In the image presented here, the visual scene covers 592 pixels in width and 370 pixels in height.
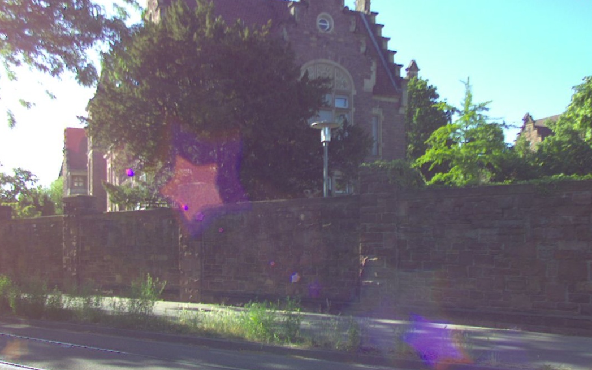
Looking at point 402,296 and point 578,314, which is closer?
point 578,314

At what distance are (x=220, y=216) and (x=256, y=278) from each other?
171cm

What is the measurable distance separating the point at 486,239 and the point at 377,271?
1.97m

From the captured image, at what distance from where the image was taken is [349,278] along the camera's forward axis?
10898mm

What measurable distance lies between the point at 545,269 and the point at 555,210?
899 millimetres

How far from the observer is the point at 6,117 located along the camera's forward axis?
1919 cm

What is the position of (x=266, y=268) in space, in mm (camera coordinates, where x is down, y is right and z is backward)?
(1743, -651, -12006)

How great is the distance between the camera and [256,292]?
39.6 ft

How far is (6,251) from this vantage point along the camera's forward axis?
58.1ft

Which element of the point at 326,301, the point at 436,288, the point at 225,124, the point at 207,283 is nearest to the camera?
the point at 436,288

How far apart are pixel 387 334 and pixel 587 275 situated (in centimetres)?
307

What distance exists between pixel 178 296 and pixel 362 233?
5013 mm

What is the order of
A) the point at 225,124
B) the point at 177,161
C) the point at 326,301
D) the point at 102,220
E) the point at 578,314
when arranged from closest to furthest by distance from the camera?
the point at 578,314
the point at 326,301
the point at 102,220
the point at 225,124
the point at 177,161

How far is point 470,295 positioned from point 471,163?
37.1m

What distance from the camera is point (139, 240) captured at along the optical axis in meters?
14.3

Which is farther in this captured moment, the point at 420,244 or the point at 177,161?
the point at 177,161

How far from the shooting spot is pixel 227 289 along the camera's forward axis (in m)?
12.5

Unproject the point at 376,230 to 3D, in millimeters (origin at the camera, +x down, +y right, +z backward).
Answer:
(818, 1475, -10572)

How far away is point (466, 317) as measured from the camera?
31.4 ft

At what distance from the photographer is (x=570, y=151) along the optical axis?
7120 centimetres

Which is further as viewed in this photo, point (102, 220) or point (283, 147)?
point (283, 147)

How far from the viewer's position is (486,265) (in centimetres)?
960

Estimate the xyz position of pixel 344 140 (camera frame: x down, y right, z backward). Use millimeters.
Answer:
(-1447, 1635, -19959)
